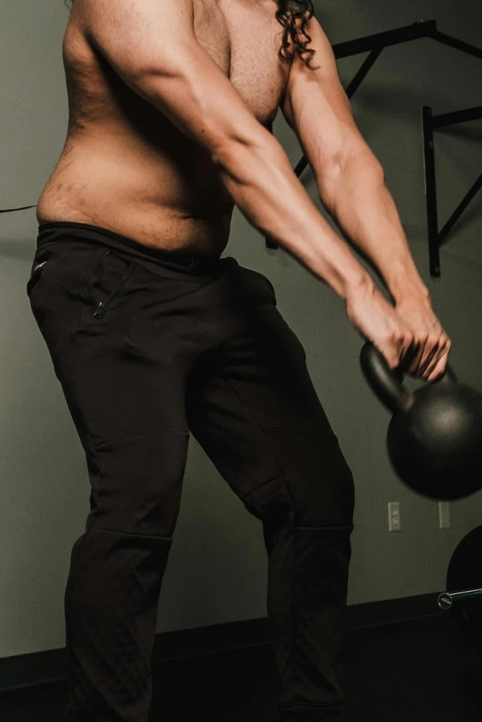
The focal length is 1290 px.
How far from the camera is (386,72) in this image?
462cm

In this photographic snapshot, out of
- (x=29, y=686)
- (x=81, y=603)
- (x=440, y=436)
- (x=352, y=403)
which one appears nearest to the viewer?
(x=440, y=436)

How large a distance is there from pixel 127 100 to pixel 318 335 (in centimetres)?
252

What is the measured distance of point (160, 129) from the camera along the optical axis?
5.81 ft

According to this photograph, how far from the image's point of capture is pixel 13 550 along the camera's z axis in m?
3.14

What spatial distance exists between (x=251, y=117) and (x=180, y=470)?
18.9 inches

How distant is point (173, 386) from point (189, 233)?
0.22 metres

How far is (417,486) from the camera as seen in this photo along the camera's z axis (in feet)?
4.26

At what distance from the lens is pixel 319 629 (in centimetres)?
181

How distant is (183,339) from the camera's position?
1.73 m

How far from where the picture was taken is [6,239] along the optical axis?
10.6ft

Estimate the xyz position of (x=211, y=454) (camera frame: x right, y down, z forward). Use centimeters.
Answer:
(-4, 14, 190)

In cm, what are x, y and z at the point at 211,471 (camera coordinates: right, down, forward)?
(-9, 32, 372)

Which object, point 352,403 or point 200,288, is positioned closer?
point 200,288

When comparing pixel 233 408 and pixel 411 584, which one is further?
pixel 411 584

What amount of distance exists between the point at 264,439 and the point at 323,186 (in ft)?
1.19

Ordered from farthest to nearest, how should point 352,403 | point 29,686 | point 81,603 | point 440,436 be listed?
point 352,403, point 29,686, point 81,603, point 440,436

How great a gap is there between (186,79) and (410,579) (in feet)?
10.6

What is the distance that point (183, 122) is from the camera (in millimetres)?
1556

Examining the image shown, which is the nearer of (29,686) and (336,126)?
(336,126)

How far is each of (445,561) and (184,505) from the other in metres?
1.42

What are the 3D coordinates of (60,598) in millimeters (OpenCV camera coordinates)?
(-449, 588, 3218)

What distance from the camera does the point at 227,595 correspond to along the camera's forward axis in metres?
3.72
